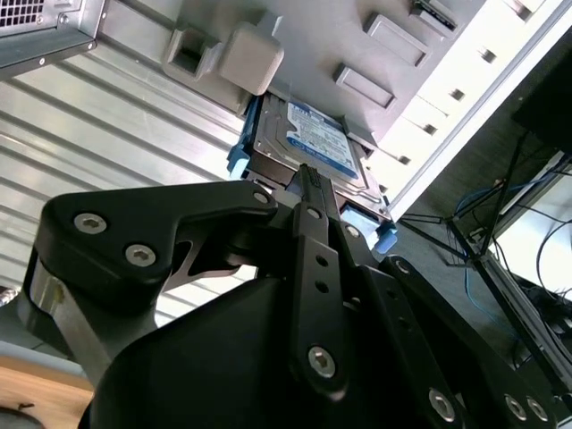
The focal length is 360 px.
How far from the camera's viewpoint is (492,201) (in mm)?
1272

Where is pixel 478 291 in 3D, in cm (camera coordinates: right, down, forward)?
(88.2, 36.5, 160.1)

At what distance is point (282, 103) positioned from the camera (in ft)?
0.95

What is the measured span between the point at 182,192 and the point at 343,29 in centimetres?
25.8

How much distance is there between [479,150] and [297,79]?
1135 mm

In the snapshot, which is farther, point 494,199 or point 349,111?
point 494,199

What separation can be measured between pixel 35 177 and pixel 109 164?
8.8 cm

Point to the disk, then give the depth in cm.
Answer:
(313,142), 25.7 cm

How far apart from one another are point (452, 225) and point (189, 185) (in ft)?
4.23

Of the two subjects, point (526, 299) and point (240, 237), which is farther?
point (526, 299)

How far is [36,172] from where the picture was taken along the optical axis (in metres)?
0.38

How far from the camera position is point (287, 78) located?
0.32 meters

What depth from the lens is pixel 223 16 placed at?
0.30 metres

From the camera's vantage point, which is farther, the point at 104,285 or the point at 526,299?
the point at 526,299

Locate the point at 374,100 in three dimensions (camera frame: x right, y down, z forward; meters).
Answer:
(0.081, -0.102, 0.323)

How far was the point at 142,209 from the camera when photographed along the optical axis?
8.8 centimetres

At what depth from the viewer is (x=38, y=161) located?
37.5 cm

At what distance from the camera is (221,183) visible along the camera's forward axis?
114 mm
